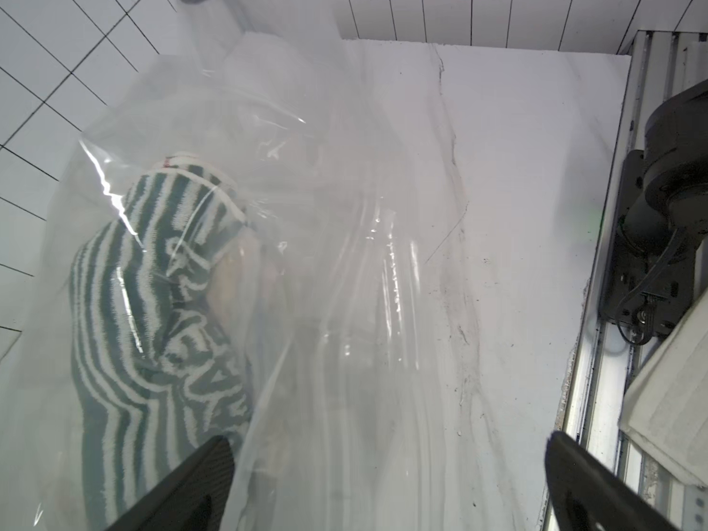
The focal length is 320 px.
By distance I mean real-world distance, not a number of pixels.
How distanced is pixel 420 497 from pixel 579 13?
59.5 cm

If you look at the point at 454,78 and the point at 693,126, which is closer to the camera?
the point at 693,126

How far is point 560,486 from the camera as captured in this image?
0.081 meters

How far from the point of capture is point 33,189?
48.9 cm

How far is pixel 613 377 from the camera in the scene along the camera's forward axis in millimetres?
276

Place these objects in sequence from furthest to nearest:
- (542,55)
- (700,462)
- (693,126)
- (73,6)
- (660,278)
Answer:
(73,6), (542,55), (660,278), (700,462), (693,126)

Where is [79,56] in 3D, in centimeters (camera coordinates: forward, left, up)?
(49.3, 39.7, 28.4)

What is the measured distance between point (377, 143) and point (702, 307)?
385 millimetres

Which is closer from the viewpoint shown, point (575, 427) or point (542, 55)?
point (575, 427)

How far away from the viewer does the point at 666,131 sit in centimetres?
21.3

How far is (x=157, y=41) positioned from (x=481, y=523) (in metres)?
0.776

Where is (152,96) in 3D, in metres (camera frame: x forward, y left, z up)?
(0.585, 0.350, 0.277)

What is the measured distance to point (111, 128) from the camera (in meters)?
0.547

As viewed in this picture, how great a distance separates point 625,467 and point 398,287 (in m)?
0.244

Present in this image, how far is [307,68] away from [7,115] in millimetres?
409

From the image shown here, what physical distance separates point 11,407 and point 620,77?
34.45 inches

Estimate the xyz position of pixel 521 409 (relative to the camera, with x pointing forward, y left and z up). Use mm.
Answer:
(285, -155, -124)

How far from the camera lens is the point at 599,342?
0.289 metres

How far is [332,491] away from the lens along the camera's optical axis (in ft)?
0.985

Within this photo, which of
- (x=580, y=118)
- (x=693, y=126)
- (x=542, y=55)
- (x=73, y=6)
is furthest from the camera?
(x=73, y=6)

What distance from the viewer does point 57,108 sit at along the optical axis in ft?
1.602

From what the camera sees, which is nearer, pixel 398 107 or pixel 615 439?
pixel 615 439

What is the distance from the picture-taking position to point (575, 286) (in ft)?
1.024
